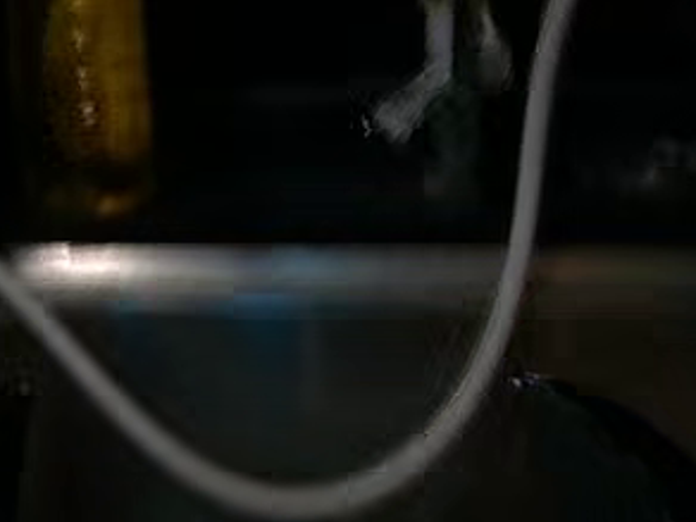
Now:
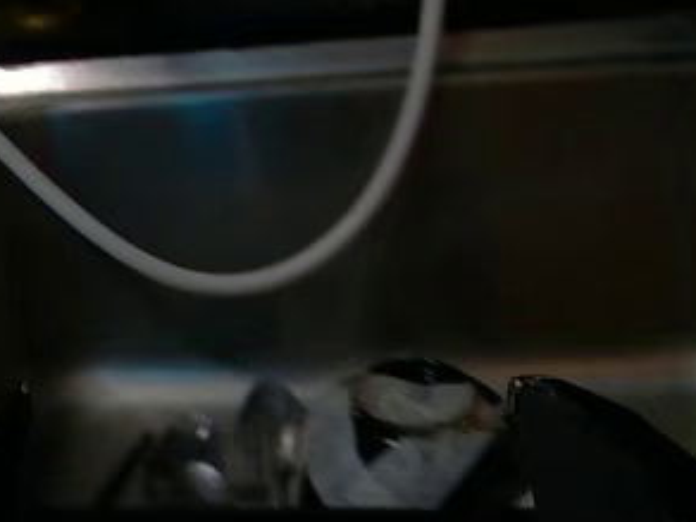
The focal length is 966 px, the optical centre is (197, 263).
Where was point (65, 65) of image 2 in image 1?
[136, 250]
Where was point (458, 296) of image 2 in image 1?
out of view
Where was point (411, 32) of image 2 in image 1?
[499, 243]
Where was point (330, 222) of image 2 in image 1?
[402, 437]
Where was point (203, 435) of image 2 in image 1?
out of view
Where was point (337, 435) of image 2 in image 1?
out of view
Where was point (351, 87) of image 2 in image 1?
[432, 301]
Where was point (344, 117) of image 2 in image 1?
[423, 331]
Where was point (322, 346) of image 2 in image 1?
out of view
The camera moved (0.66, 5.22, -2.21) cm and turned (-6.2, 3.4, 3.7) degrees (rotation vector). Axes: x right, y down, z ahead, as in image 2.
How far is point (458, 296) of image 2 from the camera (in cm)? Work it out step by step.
In image 1: out of view, so can't triangulate
Depth ≈ 54.3 cm
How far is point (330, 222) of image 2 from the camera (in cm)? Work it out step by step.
In image 1: (402, 437)
Lens distortion: small
Without the rotation = (402, 437) rotated by (6.2, -3.4, -3.7) degrees = (348, 318)
Disparity in y = 318 - 222 = 96 px
Pixels from centre = 318 - 263 = 55 px
Depth = (focal length × move down - pixels from centre × move ahead) / disparity = (966 × 5.22 - 55 × (-2.21)) / 96 = (5042.52 - (-121.55)) / 96 = 5164.07 / 96 = 53.8 cm
